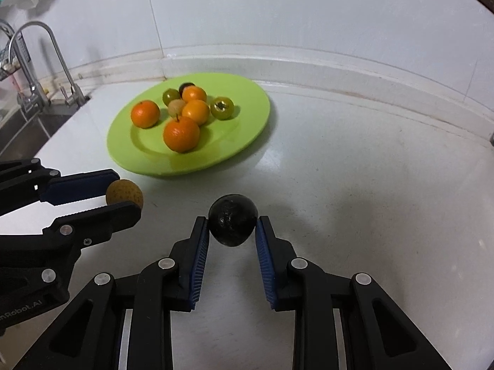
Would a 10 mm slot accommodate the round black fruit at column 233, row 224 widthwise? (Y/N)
N
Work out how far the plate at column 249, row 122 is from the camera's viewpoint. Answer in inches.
9.5 in
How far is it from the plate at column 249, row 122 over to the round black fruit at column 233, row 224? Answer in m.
0.156 m
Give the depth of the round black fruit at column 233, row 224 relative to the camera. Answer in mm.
109 mm
